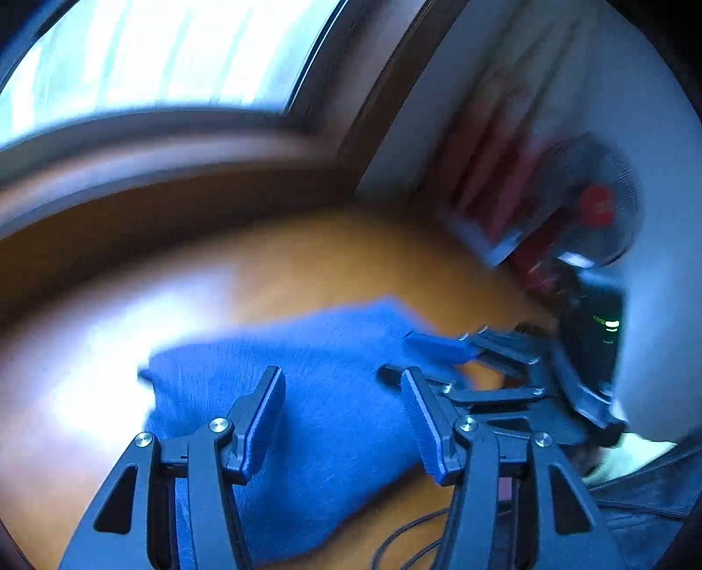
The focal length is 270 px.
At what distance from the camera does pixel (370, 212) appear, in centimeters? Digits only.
56.3
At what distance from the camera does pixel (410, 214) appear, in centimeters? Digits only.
66.9
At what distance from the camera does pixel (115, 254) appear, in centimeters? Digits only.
22.9
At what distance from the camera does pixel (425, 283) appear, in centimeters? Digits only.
47.5
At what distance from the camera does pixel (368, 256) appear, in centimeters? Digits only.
44.6
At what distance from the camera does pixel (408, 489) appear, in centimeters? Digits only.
20.9
